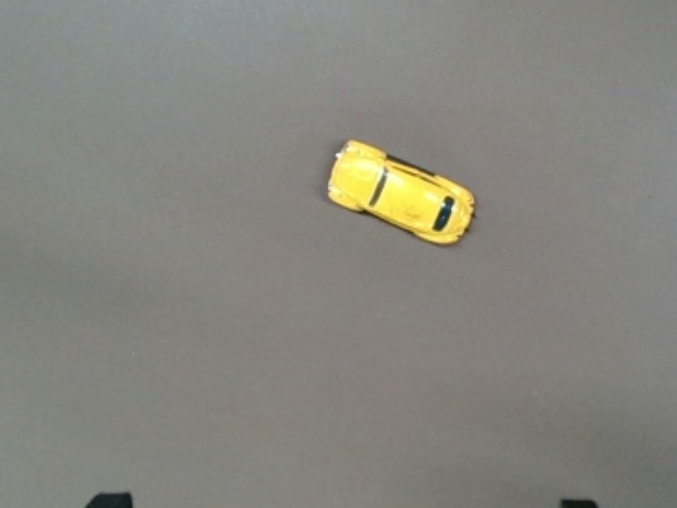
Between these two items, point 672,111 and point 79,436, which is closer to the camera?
point 672,111

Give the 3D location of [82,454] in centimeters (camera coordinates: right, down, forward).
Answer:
(-20.3, 16.0, 59.5)

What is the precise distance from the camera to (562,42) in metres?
0.506

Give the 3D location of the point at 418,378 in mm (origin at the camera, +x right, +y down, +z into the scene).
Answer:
(62, 95, 551)

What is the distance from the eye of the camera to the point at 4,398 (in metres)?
0.597

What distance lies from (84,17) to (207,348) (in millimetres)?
263

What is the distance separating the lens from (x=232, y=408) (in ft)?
1.882

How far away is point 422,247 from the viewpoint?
53.9cm

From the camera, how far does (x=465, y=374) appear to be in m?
0.546

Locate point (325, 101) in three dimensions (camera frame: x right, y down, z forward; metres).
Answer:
(-0.009, -0.112, 0.534)

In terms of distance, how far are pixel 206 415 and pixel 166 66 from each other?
0.268 m

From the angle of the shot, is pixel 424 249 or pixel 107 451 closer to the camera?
pixel 424 249

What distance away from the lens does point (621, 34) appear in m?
0.499

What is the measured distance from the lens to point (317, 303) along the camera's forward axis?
21.84 inches

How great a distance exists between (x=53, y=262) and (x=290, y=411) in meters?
0.217

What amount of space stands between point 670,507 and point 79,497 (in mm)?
468

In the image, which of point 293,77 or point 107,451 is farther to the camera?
point 107,451

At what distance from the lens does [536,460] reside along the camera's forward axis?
21.47 inches

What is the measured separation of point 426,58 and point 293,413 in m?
0.287

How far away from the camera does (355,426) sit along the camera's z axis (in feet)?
1.844

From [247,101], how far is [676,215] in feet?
1.073
